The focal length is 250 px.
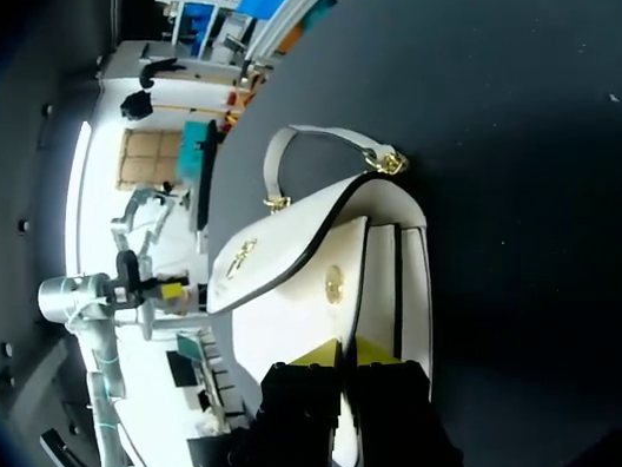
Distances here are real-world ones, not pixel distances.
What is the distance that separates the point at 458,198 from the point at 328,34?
0.801ft

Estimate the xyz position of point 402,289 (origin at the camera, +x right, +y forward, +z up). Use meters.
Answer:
(0.044, 0.114, -0.027)

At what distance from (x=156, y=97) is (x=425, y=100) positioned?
3.869 meters

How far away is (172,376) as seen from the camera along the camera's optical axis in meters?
2.625

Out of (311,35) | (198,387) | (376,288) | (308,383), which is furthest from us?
(198,387)

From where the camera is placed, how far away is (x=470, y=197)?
0.097 m

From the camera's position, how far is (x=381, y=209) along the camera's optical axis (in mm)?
120

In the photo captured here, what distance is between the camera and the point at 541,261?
6.6 cm

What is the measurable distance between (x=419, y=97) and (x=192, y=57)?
3823 mm

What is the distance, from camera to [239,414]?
230.9 cm

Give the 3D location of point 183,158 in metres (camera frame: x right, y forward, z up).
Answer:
(-0.809, 1.369, 0.466)

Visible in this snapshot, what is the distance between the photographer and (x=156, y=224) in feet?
6.918

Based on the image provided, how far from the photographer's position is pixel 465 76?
9.3 cm

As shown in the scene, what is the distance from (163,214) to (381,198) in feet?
8.214

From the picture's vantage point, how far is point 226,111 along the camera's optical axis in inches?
120.43

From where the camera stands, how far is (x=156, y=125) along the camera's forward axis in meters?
2.741

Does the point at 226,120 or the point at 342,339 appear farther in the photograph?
the point at 226,120

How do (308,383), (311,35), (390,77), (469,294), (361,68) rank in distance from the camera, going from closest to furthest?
1. (308,383)
2. (469,294)
3. (390,77)
4. (361,68)
5. (311,35)

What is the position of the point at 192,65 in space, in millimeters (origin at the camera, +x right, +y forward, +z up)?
(-1714, 2581, 2288)

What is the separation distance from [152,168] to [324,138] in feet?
11.109

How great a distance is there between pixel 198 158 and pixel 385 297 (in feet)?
5.170

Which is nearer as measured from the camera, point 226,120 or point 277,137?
point 277,137

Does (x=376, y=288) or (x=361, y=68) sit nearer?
(x=376, y=288)
